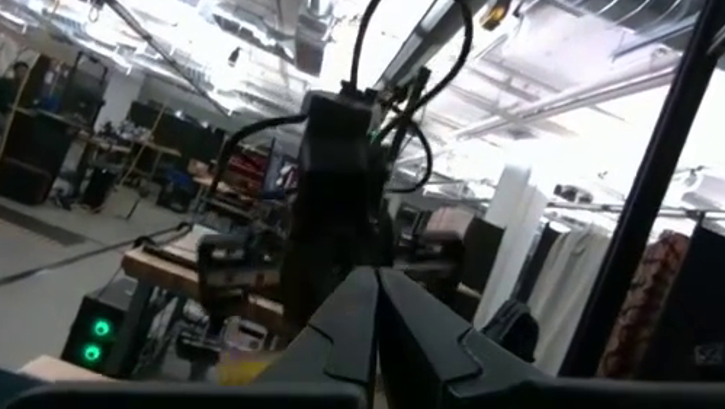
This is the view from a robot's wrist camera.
(1) If you stretched a string from the spot at (x=140, y=16) straight to the spot at (x=395, y=303), how long would it be? Round it. Reply in plain English.
Solution: About 5.9 m.
(2) From where this photo was taken, how far away is the spot at (x=55, y=146)? Round it. Reply in plain English.
Solution: Roughly 4.6 m from the viewpoint.
(3) please estimate depth for the spot at (x=140, y=16)
Round it. Reply in plain English.
Solution: 5.0 m, roughly.
(4) Between the spot at (x=329, y=82) and the spot at (x=395, y=303), which is at greater depth? Reply in plain English.
Solution: The spot at (x=329, y=82) is further.
(5) How far off is the spot at (x=589, y=252) from whoever took this picture? Round it. Reply in plain English.
Solution: The depth is 3.5 m.
(6) Depth check: which is nearer the camera, the spot at (x=680, y=249) or the spot at (x=170, y=152)? Reply in plain English.
Solution: The closer one is the spot at (x=680, y=249).
(7) How far would I have to move to get from the spot at (x=55, y=146) to the spot at (x=589, y=252) in a straight line? Round it. Reply in plain English.
Solution: Straight line: 5.0 m.
